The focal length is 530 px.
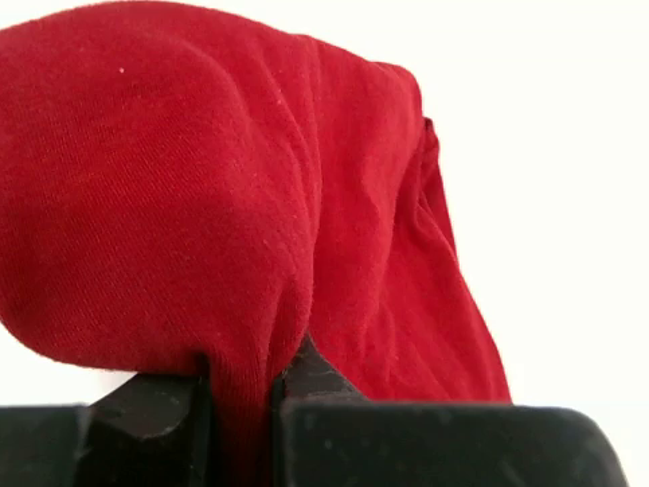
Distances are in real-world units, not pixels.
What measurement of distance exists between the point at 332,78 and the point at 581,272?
174 mm

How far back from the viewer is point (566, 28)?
301 mm

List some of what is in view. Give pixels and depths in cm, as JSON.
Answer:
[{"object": "red cloth", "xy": [194, 187], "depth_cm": 8.9}]

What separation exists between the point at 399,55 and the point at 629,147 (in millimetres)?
130

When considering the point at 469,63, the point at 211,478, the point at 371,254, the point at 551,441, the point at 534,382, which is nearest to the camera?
the point at 551,441

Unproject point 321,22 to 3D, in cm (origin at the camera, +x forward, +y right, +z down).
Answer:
(29.7, -0.2, -12.3)

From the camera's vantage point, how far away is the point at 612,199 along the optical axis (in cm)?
28.8

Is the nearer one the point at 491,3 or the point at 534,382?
the point at 534,382

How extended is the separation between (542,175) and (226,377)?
0.246 meters

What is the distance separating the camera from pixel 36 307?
0.280ft

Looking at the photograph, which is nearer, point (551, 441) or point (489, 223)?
point (551, 441)

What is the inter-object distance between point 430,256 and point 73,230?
7.14 inches

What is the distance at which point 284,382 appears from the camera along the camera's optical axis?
90mm

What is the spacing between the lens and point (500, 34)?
0.982ft

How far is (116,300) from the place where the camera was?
3.28 inches

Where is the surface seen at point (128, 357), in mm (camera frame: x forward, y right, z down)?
(85, -33, 19)

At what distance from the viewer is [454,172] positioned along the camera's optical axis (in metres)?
0.287

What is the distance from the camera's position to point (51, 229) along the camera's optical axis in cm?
8.6
